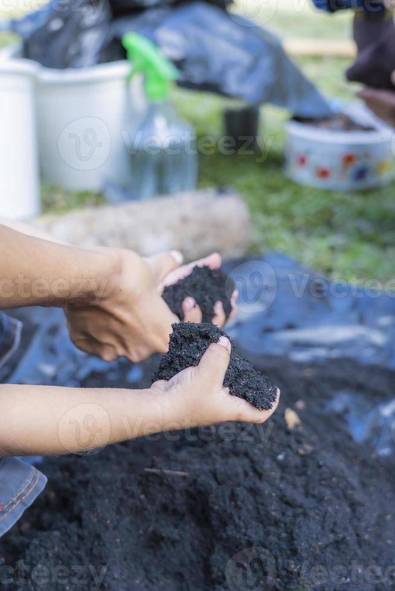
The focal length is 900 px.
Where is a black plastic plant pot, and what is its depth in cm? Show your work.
Position in the image: (242, 126)
Edges: (240, 108), (244, 149)
Apparent size = sqrt((244 - 240)**2 + (149 - 108)**2) = 41 px
Physical size ~ 8.1 cm
Depth = focal length * physical size / apparent size = 900 * 8.1 / 41 = 177.8 cm
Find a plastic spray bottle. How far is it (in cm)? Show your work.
Position in the image: (159, 128)
Edges: (147, 39), (167, 193)
Apparent size = sqrt((167 - 147)**2 + (193 - 39)**2) = 155 px
Physical size ~ 26.1 cm
Depth = focal length * physical size / apparent size = 900 * 26.1 / 155 = 151.5 cm
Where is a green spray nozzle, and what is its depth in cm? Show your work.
Position in the image: (150, 66)
Edges: (128, 32), (168, 95)
Apparent size = sqrt((168 - 128)**2 + (95 - 32)**2) = 75 px
Physical size ~ 11.9 cm
Depth = focal length * physical size / apparent size = 900 * 11.9 / 75 = 142.8 cm
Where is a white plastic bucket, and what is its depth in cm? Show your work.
Position in the image: (85, 122)
Edges: (78, 190), (93, 66)
Apparent size = sqrt((93 - 78)**2 + (190 - 66)**2) = 125 px
Physical size ~ 20.9 cm
Depth = focal length * physical size / apparent size = 900 * 20.9 / 125 = 150.5 cm
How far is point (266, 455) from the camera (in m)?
0.956
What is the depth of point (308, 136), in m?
1.577
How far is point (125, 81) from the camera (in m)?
1.486
